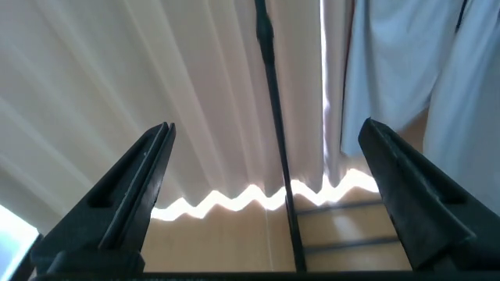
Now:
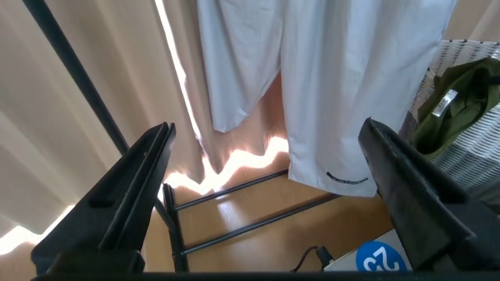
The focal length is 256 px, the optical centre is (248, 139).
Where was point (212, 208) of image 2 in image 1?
[328, 218]
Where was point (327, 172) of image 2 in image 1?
hidden
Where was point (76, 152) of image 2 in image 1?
[233, 157]
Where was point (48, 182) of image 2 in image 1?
[208, 176]
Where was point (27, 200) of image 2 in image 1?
[192, 187]
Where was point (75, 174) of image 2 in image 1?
[228, 173]
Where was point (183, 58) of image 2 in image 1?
[332, 93]
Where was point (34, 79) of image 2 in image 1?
[226, 104]
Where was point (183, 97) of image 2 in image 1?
[323, 123]
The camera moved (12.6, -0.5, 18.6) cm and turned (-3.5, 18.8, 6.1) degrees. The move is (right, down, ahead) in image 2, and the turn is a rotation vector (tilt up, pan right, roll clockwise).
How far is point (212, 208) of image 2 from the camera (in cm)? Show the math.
In image 1: (328, 218)
Lens distortion: small
With the camera's turn undone = (328, 218) rotated by (3.5, -18.8, -6.1) degrees = (248, 194)
Disparity in x = 248 - 212 = 36 px
Pixels from centre = 248 - 248 = 0 px
Depth = (focal length * move right - pixels from centre * move ahead) / disparity = (256 * 12.6 - 0 * 18.6) / 36 = (3225.6 - 0) / 36 = 3225.6 / 36 = 89.6 cm
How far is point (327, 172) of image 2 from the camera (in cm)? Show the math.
In image 1: hidden, so can't triangulate
Estimated depth ~ 63.9 cm
